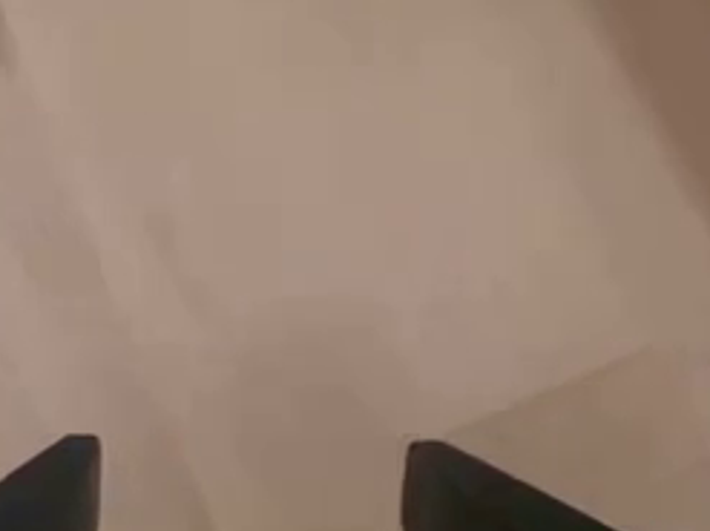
Find the depth of the spot at pixel column 343, row 176. (Unit: millimetres) Reply in plain English.
I'd say 190 mm.
How far does the spot at pixel column 487, row 291 lie from the point of view of this shot (millimetres)? Reply in plain English.
Approximately 189 mm.
the depth at the spot at pixel column 352, row 302 (millimetres)? Reply in plain English.
That's 186 mm.
